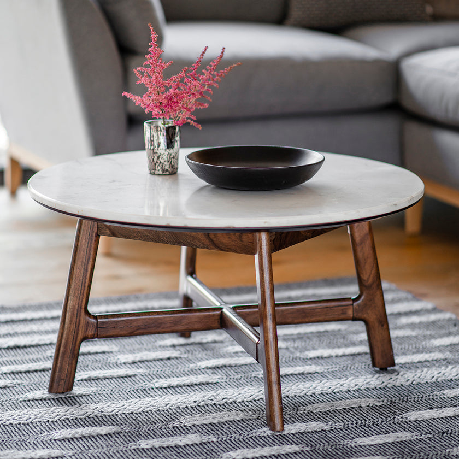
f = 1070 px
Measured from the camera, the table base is 228 centimetres away.
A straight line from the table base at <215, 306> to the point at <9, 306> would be 70 centimetres long.
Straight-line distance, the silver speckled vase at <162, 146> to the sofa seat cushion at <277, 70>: 112 centimetres.
